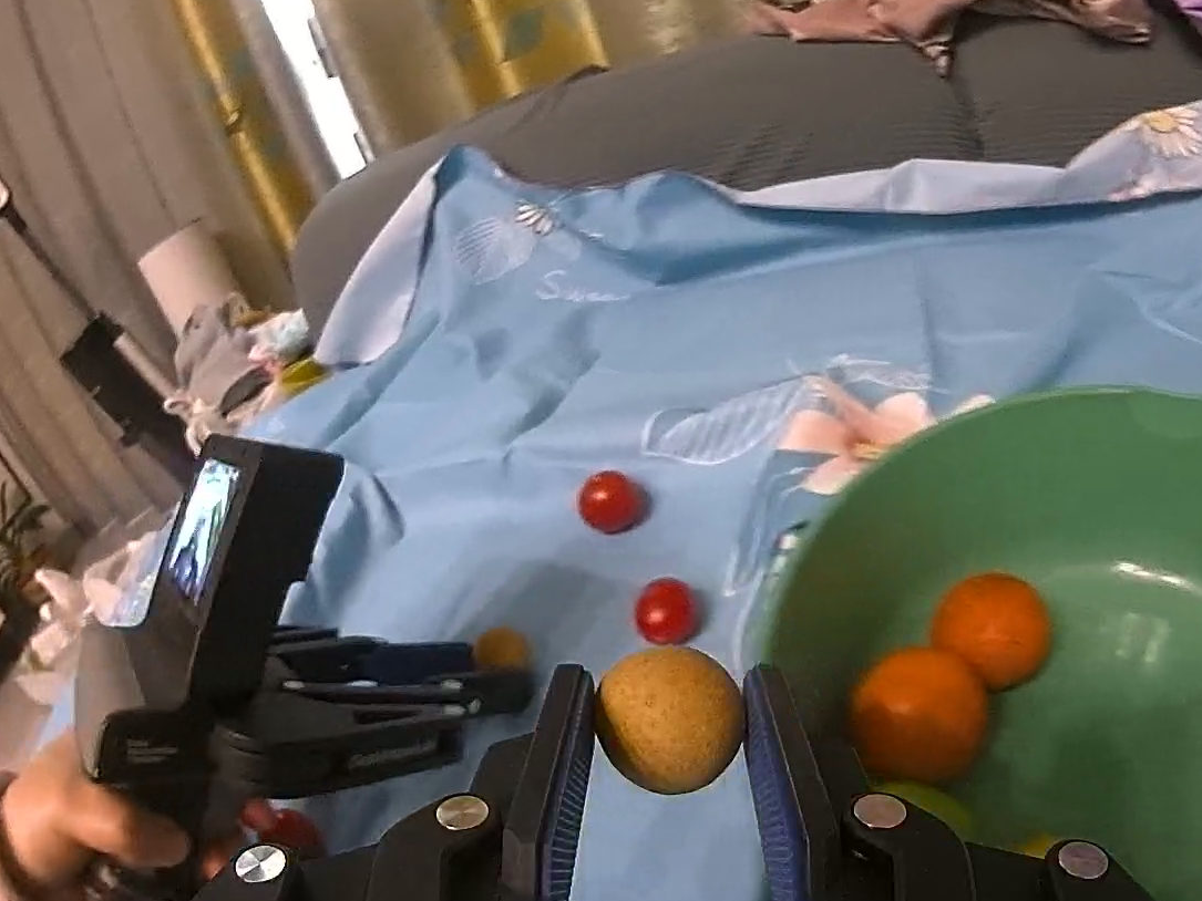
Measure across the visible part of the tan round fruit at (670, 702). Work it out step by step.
Actual size ≈ 2.5 cm
Endpoints: (670, 646), (670, 794)
Size in the image = 794 − 646 = 148 px
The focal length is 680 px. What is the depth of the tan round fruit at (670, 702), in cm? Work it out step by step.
Depth = focal length × actual size / size in the image = 680 × 2.5 / 148 = 11.5 cm
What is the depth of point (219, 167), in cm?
102.9
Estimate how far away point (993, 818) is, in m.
0.177
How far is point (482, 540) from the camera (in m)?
0.379
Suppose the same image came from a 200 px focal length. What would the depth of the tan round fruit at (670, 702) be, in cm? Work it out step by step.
Depth = focal length × actual size / size in the image = 200 × 2.5 / 148 = 3.4 cm
